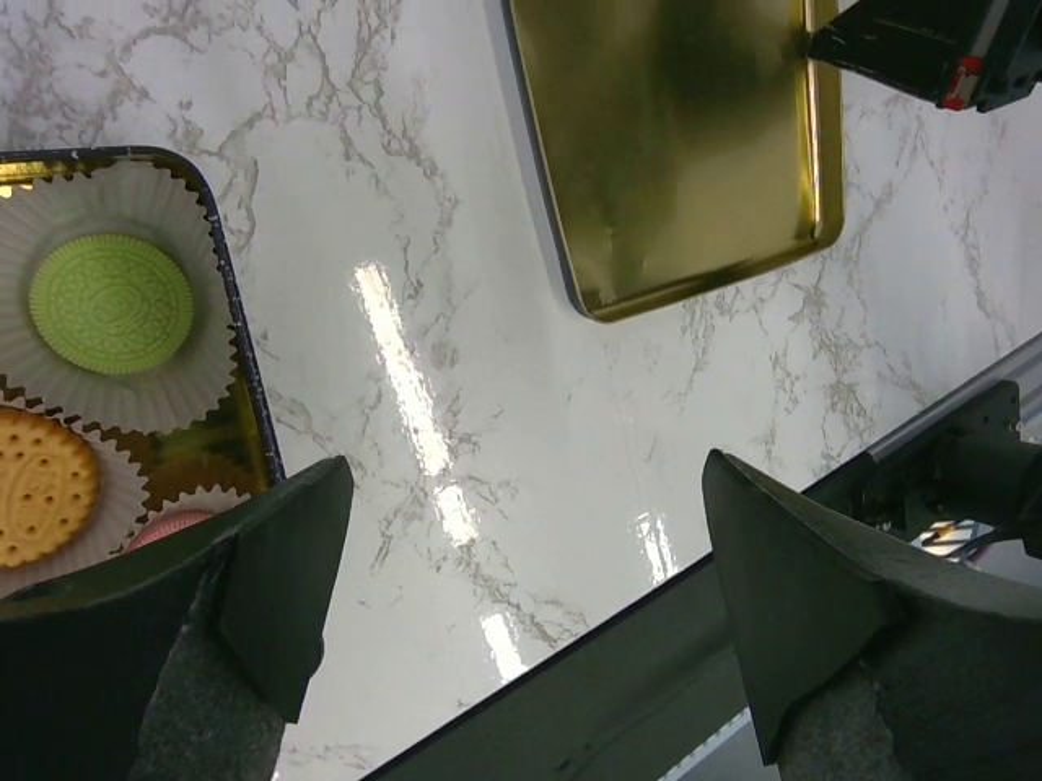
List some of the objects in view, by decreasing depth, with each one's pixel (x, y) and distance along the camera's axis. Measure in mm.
- gold metal tray: [687, 147]; 314 mm
- gold metal tray: [233, 446]; 211 mm
- white paper baking cup: [215, 501]; 208 mm
- white paper baking cup: [121, 487]; 201 mm
- green round cookie: [103, 303]; 197 mm
- brown round cracker: [49, 479]; 195 mm
- white paper baking cup: [144, 200]; 191 mm

